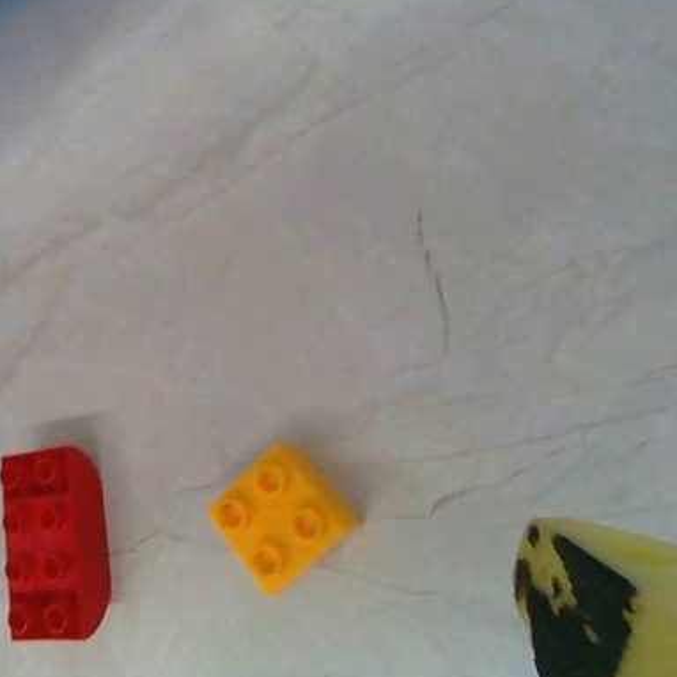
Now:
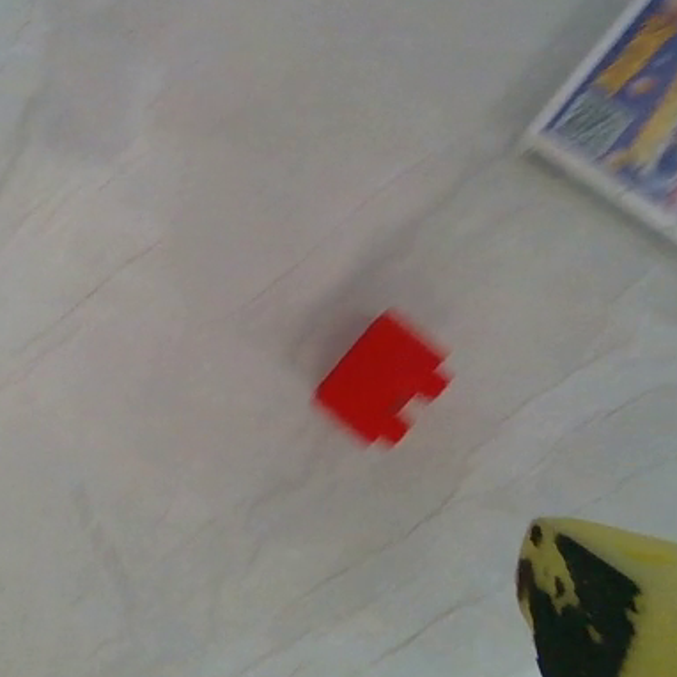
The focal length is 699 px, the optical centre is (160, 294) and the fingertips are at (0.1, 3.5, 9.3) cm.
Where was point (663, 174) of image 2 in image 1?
out of view
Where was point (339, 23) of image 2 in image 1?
out of view
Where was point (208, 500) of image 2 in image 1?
[571, 242]
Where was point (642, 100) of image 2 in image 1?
out of view
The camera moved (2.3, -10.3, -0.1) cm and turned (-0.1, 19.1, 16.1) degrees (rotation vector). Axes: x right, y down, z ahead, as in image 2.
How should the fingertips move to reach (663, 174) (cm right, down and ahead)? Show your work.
Same point in image 1: out of view, so can't triangulate
Depth: about 18.5 cm
Right of the camera: about 13.5 cm
Down from the camera: about -3.2 cm
From the fingertips = (right, down, depth) - fingertips = (13.5, -3.2, 18.5) - (0.1, 3.5, 9.3) = (13.4, -6.7, 9.2) cm
Between the fingers? no
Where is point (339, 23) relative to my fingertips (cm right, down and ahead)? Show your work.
Same point in image 1: out of view, so can't triangulate
Depth: about 22.4 cm
Right of the camera = (x - centre x) * depth / focal length = (339 - 160) * 22.4 / 699 = 5.7 cm
Down from the camera = (y - centre y) * depth / focal length = (23 - 294) * 22.4 / 699 = -8.7 cm
From the fingertips = (right, down, depth) - fingertips = (5.7, -8.7, 22.4) - (0.1, 3.5, 9.3) = (5.6, -12.2, 13.1) cm
Between the fingers? no
